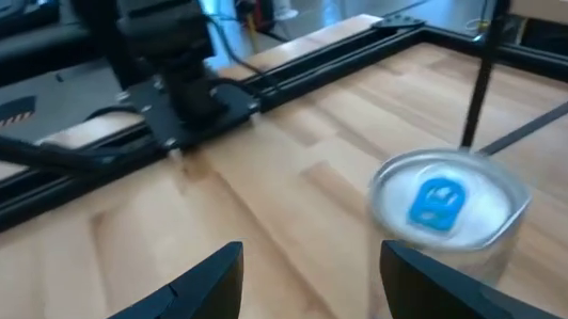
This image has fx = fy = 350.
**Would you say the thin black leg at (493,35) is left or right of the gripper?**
Right

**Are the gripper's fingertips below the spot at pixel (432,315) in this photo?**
No

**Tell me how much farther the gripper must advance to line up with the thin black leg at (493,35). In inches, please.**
6.7 inches

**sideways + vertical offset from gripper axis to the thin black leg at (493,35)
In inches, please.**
5.4 inches right and 3.0 inches up

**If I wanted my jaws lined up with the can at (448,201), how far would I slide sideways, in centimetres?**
4.5 centimetres right

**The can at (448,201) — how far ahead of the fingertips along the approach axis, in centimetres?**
1.1 centimetres

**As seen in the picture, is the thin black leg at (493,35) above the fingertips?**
Yes

